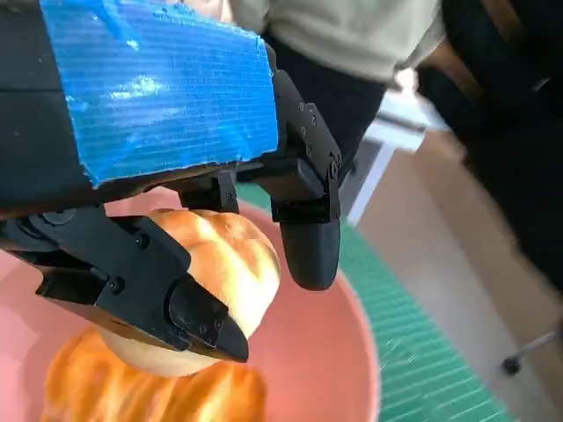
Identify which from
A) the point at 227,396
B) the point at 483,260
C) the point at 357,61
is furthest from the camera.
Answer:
the point at 483,260

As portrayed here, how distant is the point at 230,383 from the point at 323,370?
5.2cm

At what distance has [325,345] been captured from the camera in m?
0.200

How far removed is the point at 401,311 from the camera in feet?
1.114

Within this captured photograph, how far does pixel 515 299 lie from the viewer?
183.4 cm

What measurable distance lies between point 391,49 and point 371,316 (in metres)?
0.576

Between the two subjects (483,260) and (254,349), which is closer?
(254,349)

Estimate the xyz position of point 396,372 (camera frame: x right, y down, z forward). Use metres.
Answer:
(0.094, 0.130, 0.279)

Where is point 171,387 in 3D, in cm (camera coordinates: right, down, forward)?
(-5.1, 8.2, 16.1)

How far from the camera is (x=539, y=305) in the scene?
6.077 feet

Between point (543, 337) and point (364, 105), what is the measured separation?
1664 millimetres

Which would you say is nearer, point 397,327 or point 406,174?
point 397,327

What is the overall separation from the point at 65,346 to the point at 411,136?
92.0 cm

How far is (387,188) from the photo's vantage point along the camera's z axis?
2.469 m

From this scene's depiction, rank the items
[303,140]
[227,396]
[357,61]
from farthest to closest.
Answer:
[357,61] > [227,396] > [303,140]

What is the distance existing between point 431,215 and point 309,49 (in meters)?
1.916

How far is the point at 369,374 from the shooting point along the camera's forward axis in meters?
0.162

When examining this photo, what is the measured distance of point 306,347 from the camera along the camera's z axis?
0.687ft

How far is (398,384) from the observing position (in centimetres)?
27.0

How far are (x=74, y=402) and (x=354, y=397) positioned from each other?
0.125 metres

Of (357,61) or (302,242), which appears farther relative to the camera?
(357,61)

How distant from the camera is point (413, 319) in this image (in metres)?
0.335

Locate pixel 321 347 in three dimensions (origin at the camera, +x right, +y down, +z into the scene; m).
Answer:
(0.024, 0.079, 0.201)
